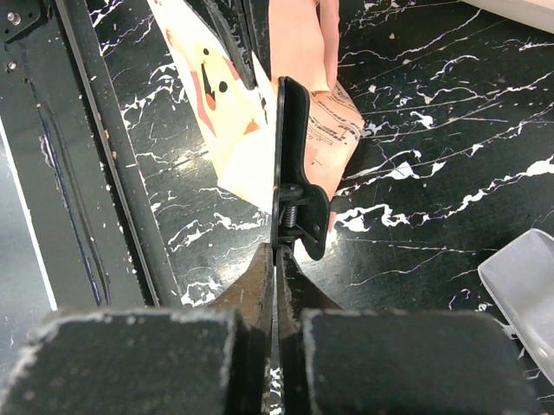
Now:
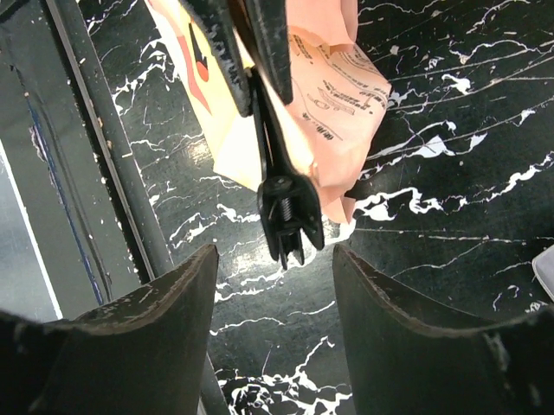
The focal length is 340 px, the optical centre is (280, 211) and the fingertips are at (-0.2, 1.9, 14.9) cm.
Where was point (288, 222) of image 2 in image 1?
[291, 229]
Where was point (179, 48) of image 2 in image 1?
[191, 80]
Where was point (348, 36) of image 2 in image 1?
[327, 84]
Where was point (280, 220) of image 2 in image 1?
[283, 226]
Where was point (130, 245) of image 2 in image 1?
[130, 247]
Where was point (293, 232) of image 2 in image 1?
[291, 240]
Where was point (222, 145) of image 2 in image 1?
[226, 163]
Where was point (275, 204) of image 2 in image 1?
[284, 210]
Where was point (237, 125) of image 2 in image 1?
[240, 147]
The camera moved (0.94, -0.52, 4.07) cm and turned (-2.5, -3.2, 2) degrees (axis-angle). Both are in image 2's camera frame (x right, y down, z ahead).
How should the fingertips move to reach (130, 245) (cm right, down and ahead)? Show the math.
Same point in image 1: (130, 247)
Lens distortion: small
Without the rotation = (130, 247) rotated by (2.5, 3.2, -2) degrees = (154, 236)
Parallax in x = 154 − 130 = 24 px
Pixels from centre = 154 − 280 = -126 px
Depth = (focal length × move right − pixels from centre × move ahead) / parallax = (340 × 0.94 − (-126) × 4.07) / 24 = (319.6 − (-512.82)) / 24 = 832.42 / 24 = 34.7 cm
Right of the camera = (x − centre x) × depth / focal length = (130 − 280) × 34.7 / 340 = -15.3 cm
Down from the camera = (y − centre y) × depth / focal length = (245 − 211) × 34.7 / 340 = 3.5 cm
From the fingertips = (right, down, depth) − fingertips = (-15.3, 3.5, 34.7) − (-0.2, 1.9, 14.9) = (-15.1, 1.6, 19.8) cm
If I closed now, would that point be between the fingertips? no
